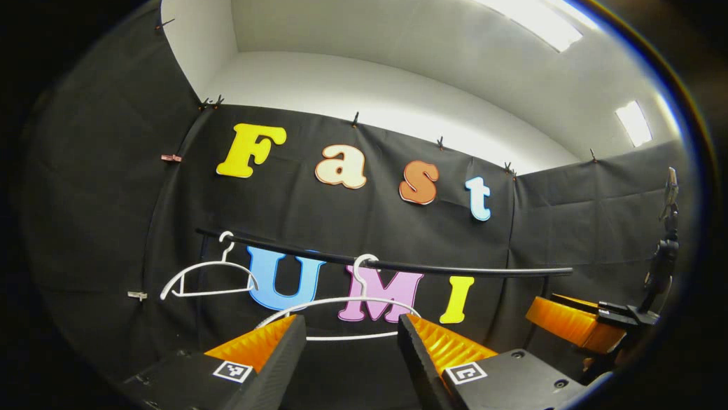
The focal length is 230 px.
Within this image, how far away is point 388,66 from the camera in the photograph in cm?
184.4

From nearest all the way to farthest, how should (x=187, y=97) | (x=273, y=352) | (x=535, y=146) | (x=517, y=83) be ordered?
(x=273, y=352), (x=187, y=97), (x=517, y=83), (x=535, y=146)

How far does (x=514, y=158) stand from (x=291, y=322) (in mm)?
2158

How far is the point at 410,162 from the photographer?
3.475ft

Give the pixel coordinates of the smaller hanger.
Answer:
(209, 280)

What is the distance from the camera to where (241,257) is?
735 mm

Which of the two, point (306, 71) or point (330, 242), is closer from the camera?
point (330, 242)

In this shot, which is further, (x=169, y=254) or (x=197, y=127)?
(x=197, y=127)

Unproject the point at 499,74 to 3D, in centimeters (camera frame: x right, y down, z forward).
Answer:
(133.2, -145.1, 151.6)

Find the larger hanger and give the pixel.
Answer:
(354, 309)

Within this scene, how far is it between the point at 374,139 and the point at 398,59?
1456mm

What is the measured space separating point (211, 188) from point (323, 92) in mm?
1303

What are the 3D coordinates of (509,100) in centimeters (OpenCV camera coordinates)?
(156.4, -128.1, 177.2)

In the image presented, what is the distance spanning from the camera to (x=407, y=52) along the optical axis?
1.631m

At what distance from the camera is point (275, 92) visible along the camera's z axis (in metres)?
1.522

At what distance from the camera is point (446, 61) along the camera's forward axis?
1.609 metres

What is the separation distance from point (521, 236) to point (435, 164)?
23.63 inches

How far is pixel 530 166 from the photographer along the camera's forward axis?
1682 millimetres

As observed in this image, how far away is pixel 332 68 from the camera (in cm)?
171.4
